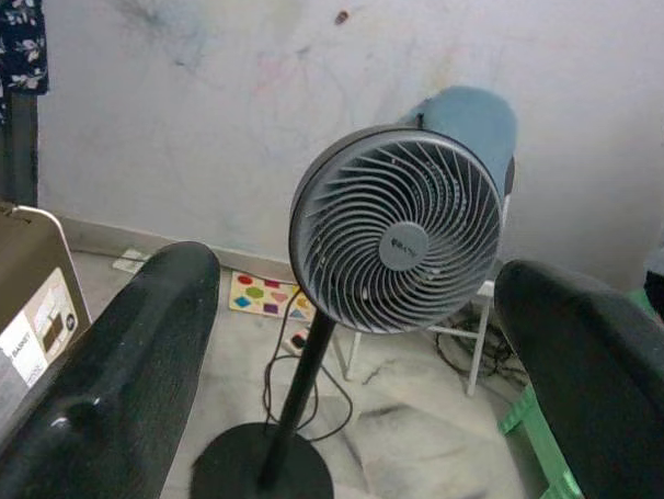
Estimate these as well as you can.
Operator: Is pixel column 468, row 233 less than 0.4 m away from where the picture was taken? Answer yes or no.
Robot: no
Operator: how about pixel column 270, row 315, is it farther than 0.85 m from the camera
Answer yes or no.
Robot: yes
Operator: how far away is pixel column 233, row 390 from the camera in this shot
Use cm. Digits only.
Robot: 108.0
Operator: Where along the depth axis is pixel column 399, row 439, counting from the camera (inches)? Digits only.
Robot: 44.2
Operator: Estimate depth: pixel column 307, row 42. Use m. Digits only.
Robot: 1.187
